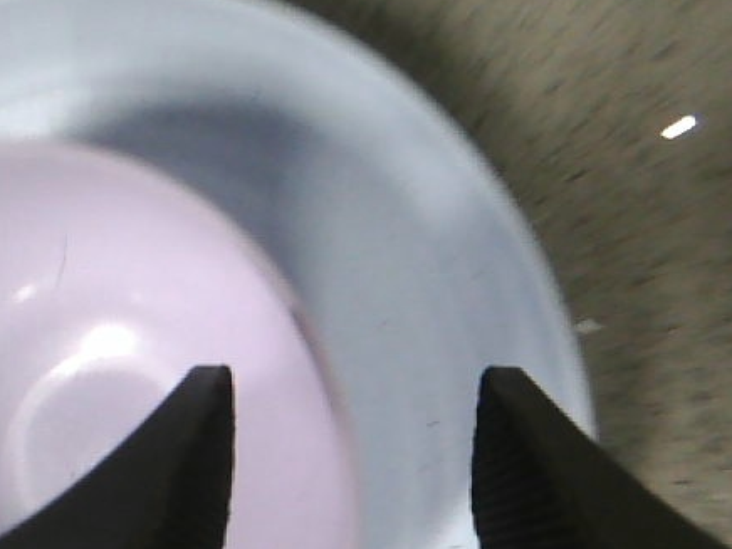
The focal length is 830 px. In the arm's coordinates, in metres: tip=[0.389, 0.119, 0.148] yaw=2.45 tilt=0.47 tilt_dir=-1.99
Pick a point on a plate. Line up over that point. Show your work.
Plate: pixel (410, 214)
Spot straight below the gripper: (397, 375)
Offset right in the image ≈ 0.003 m
Offset up in the image ≈ 0.037 m
Image right, in the arm's axes = (cos(yaw), sin(yaw)) = (cos(2.45), sin(2.45)) = (-0.770, 0.638)
Image up, in the arm's axes = (-sin(yaw), cos(yaw)) = (-0.638, -0.770)
Move = offset right × image right + offset up × image up = 0.003 × (-0.770, 0.638) + 0.037 × (-0.638, -0.770) = (-0.026, -0.027) m
Target = tip + move = (0.389, 0.119) + (-0.026, -0.027) = (0.363, 0.092) m
Distance to move = √((-0.026)² + (-0.027)²) = 0.037 m
Lined up before the move (within 0.02 m)? 0.037 ≥ 0.02, so no
